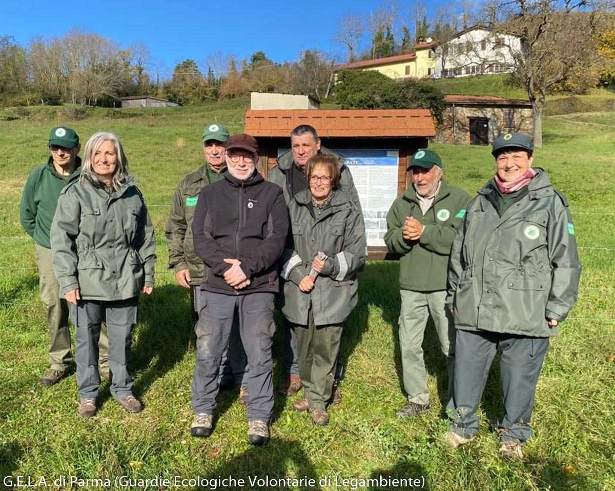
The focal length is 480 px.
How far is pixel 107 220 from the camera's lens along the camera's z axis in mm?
3301

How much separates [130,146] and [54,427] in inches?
761

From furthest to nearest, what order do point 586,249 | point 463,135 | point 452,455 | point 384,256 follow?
point 463,135
point 586,249
point 384,256
point 452,455

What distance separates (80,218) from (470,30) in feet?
108

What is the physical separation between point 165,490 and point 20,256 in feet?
21.0

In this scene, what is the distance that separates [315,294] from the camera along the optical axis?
3.31 m

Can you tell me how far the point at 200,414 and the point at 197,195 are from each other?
5.50 ft

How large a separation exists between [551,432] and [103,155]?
11.8 ft

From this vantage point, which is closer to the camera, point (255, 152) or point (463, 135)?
point (255, 152)

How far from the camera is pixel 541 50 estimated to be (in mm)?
25125

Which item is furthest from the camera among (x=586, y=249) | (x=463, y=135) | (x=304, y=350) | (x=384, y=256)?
(x=463, y=135)

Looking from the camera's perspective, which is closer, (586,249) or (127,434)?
(127,434)

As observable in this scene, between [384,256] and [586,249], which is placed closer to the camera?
[384,256]

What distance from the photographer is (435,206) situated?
343 centimetres

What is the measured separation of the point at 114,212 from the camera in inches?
131

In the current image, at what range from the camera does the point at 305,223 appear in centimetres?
334

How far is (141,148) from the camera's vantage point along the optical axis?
67.8ft

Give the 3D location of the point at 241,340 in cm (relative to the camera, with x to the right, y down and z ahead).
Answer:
(-53, 75, 379)

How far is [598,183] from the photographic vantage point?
48.2 ft

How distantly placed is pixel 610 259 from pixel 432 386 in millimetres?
4772

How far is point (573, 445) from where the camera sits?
3109mm

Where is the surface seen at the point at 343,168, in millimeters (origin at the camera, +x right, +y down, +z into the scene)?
(269, -580, 3607)

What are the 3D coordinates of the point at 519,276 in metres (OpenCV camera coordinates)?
(1.22, 0.18, 2.75)
